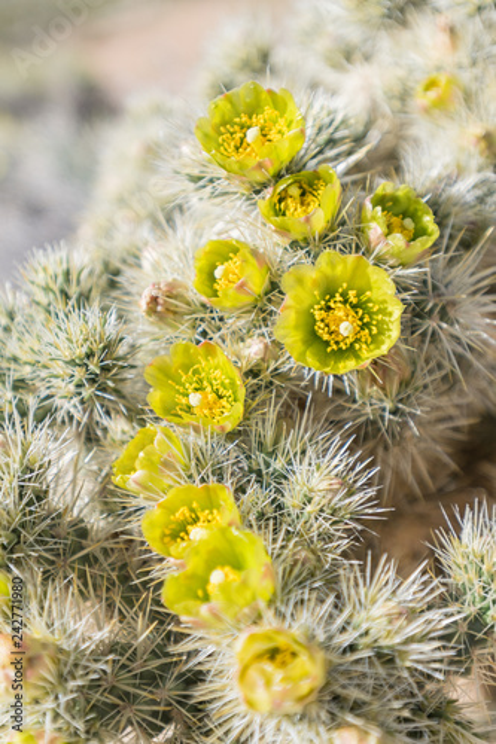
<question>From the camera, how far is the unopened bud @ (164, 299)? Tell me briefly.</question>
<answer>Maybe 36.4 centimetres.</answer>
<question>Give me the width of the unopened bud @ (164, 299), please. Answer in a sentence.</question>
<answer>It's about 1.5 centimetres across.</answer>
